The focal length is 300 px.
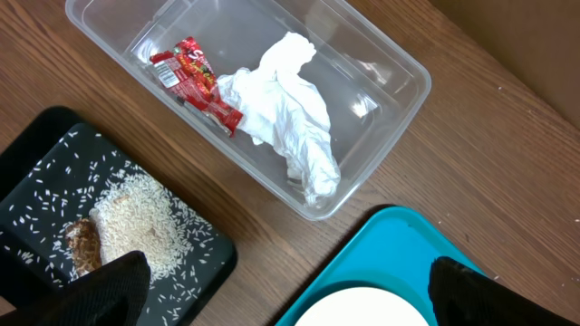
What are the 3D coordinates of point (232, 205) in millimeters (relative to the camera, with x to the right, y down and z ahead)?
(-73, 50, 363)

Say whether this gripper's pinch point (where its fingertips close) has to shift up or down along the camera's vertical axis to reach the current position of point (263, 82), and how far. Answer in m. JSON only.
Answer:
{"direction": "up", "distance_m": 0.128}

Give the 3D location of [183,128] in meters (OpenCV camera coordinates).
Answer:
(-0.135, -0.045, 0.367)

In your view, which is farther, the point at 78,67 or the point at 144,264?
the point at 78,67

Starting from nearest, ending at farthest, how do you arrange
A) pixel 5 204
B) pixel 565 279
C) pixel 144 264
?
1. pixel 144 264
2. pixel 5 204
3. pixel 565 279

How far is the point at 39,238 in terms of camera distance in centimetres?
33.7

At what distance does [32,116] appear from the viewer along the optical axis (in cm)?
35.4

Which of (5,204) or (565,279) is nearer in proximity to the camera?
(5,204)

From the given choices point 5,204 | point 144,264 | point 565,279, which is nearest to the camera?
point 144,264

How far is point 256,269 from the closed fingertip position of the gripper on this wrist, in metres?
0.282

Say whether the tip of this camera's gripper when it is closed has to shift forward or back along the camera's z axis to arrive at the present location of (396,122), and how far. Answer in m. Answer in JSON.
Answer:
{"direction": "forward", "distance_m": 0.199}

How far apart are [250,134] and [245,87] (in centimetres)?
5.5

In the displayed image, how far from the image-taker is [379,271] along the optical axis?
36.9cm

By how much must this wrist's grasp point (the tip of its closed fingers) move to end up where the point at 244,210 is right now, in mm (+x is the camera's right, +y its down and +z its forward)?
(-57, 23, 268)

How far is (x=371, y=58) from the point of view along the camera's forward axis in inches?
12.78

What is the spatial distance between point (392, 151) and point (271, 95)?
176 millimetres

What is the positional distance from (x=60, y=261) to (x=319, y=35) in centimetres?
41.5

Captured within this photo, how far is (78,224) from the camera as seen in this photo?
332 millimetres

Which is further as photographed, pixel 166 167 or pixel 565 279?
pixel 565 279

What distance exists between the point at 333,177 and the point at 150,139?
23.0cm

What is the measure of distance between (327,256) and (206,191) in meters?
0.171

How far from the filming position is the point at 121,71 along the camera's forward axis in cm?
36.7

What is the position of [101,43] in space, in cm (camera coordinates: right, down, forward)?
(-18.3, -11.6, 28.0)

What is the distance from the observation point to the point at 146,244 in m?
0.346

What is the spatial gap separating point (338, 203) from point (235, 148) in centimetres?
15.1

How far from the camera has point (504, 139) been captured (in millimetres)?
403

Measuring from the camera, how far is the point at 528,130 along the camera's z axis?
1.335 ft
